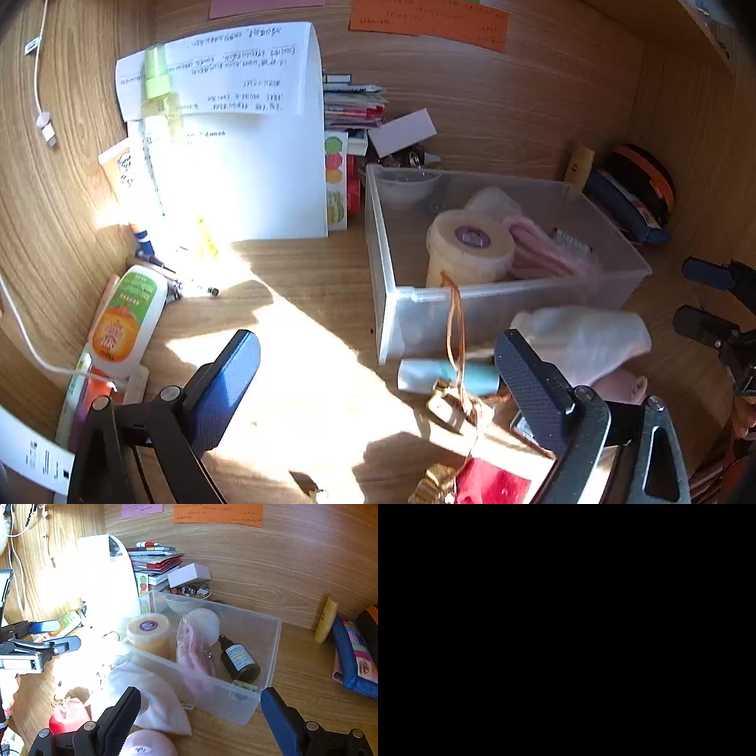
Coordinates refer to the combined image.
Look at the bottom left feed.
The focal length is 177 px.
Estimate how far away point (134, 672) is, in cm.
18.7
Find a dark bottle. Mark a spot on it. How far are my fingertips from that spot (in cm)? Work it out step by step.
Where the fingertips would meet: at (201, 691), depth ≈ 12.9 cm
Dark bottle: at (240, 658), depth ≈ 24.2 cm
Forward = object depth − fingertip depth = 24.2 − 12.9 = 11.3 cm
Right of the fingertips ≈ 5.5 cm
Down from the fingertips ≈ -1.5 cm
Straight-line distance = √(forward² + right² + down²) = √(11.3² + 5.5² + (-1.5)²) = 12.7 cm
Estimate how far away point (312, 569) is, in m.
0.290
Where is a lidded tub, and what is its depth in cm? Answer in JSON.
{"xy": [148, 634], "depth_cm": 24.3}
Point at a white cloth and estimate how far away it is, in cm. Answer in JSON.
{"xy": [157, 700], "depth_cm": 16.6}
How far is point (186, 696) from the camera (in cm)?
21.7
